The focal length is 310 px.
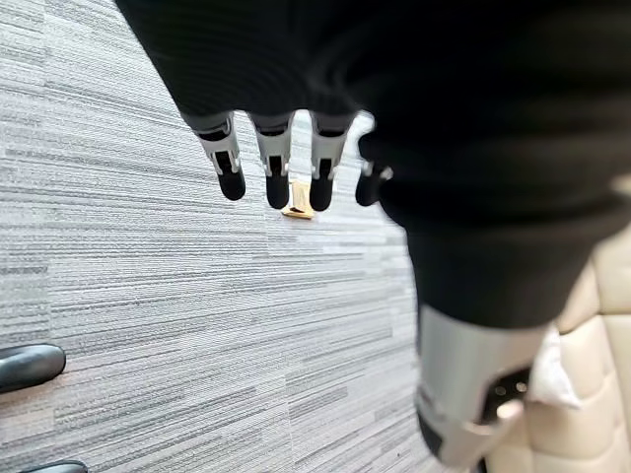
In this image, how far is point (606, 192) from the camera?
1.90 inches

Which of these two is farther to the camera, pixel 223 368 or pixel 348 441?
pixel 348 441

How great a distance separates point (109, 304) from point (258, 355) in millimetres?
327

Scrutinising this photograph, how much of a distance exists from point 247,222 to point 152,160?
0.771ft

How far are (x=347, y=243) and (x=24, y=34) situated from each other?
2.699 ft

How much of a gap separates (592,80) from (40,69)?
0.780 m

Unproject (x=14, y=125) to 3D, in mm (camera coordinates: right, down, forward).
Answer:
(-509, -213, 503)

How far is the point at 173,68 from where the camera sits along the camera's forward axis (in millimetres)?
74

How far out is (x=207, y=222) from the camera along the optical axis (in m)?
0.691

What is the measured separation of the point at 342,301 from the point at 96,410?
24.10 inches

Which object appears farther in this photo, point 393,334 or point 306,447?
point 393,334

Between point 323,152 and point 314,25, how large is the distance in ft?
0.317

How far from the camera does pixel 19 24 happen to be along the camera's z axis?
514 millimetres

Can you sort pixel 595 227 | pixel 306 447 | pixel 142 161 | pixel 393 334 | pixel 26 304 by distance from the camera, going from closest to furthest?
pixel 595 227 < pixel 26 304 < pixel 142 161 < pixel 306 447 < pixel 393 334

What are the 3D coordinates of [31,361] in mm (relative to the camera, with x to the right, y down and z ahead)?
(-438, 161, 460)

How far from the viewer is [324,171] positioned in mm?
164

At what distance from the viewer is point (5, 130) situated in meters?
0.496

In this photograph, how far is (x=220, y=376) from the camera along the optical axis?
0.672m

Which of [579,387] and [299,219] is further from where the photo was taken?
[579,387]

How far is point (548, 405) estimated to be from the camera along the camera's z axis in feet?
3.620

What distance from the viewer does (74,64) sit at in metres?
0.561

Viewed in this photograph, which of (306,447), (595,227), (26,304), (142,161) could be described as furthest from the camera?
(306,447)

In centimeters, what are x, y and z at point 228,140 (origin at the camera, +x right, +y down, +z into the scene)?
(-4.1, -5.0, 13.6)
